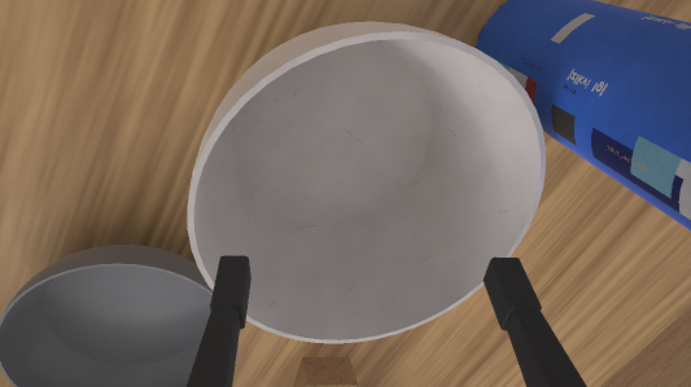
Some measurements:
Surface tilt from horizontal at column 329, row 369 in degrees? 90 deg
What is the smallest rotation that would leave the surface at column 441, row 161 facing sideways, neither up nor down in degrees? 21 deg
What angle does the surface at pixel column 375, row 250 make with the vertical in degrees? 17 deg
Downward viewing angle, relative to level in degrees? 55 deg
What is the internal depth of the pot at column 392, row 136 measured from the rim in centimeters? 6.7 cm
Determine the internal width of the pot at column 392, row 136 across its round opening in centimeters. 13.1 cm
